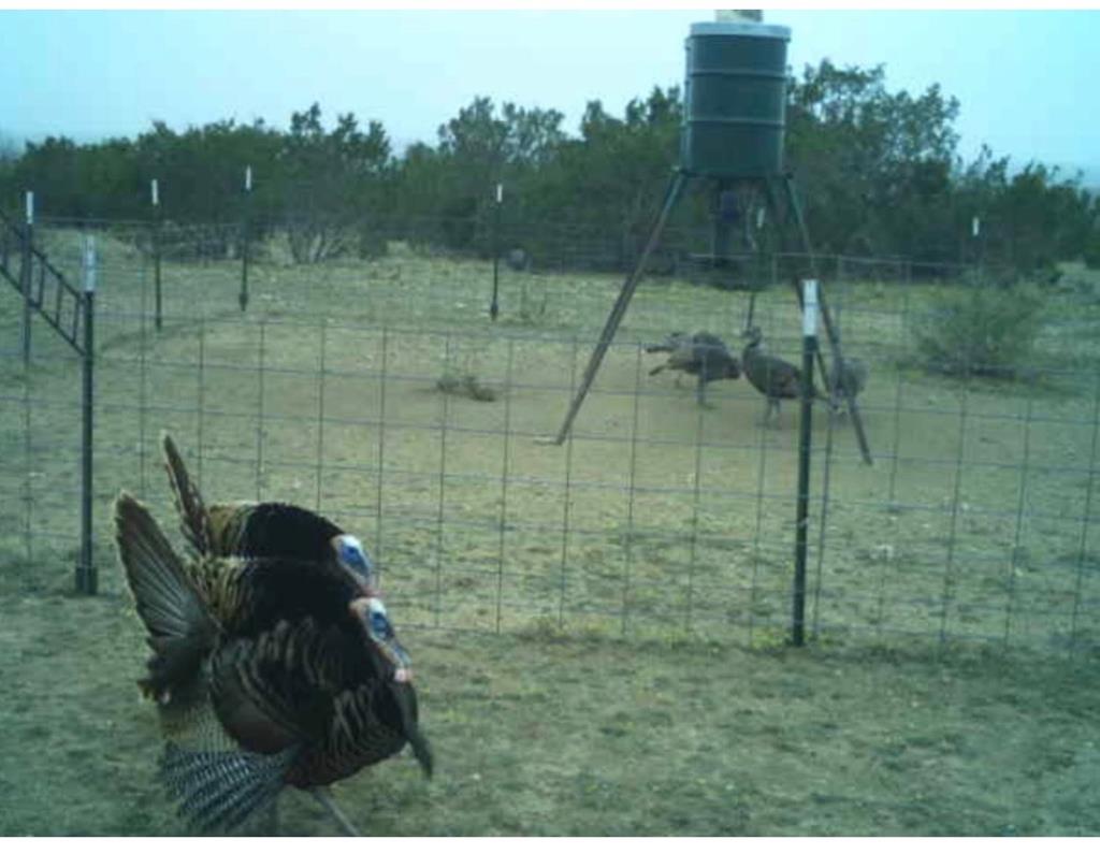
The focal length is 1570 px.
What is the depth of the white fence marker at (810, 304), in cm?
724.6
